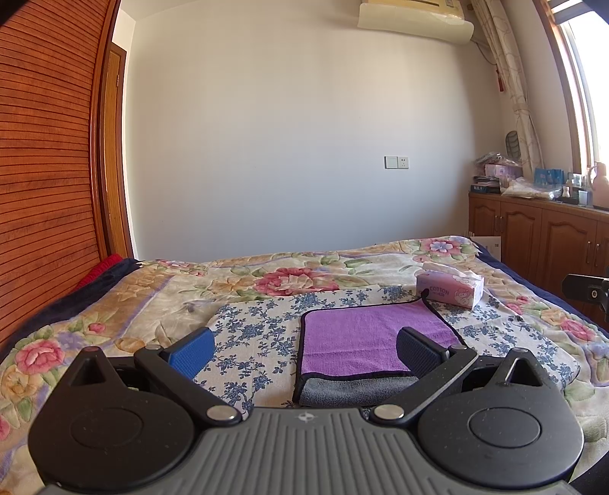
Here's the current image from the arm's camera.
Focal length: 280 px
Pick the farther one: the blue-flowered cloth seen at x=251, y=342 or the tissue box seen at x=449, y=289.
the tissue box
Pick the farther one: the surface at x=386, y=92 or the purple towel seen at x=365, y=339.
the surface at x=386, y=92
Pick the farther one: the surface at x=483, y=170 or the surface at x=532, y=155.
the surface at x=483, y=170
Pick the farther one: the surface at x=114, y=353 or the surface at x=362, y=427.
the surface at x=114, y=353
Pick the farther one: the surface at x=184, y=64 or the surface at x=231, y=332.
the surface at x=184, y=64
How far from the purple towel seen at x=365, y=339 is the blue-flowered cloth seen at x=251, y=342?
21.3 cm
